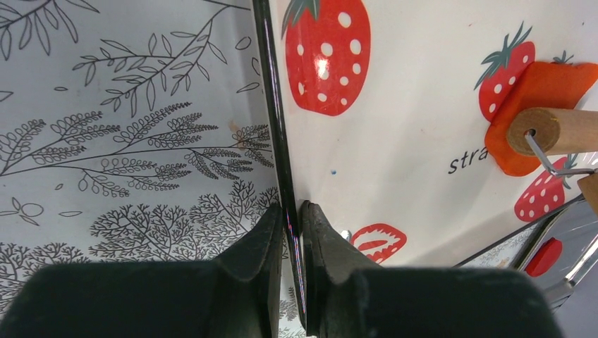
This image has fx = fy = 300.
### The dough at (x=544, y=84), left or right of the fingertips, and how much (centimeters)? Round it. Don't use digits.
sixteen centimetres right

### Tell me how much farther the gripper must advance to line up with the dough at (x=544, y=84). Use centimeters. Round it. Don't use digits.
eight centimetres

